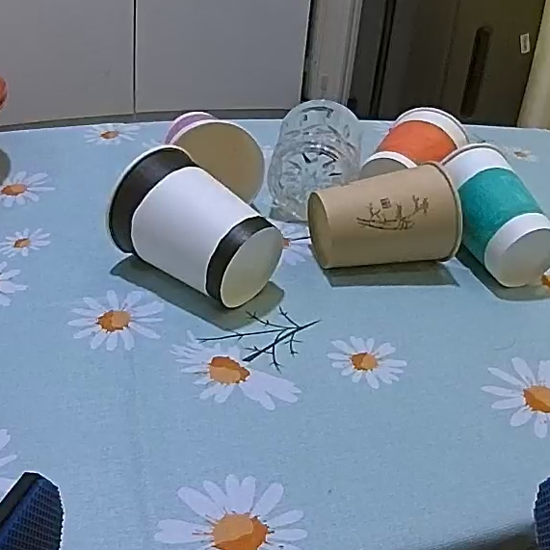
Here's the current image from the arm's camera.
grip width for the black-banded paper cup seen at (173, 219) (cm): 6.1
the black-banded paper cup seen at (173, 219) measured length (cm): 11.0
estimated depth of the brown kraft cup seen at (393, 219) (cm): 36.9
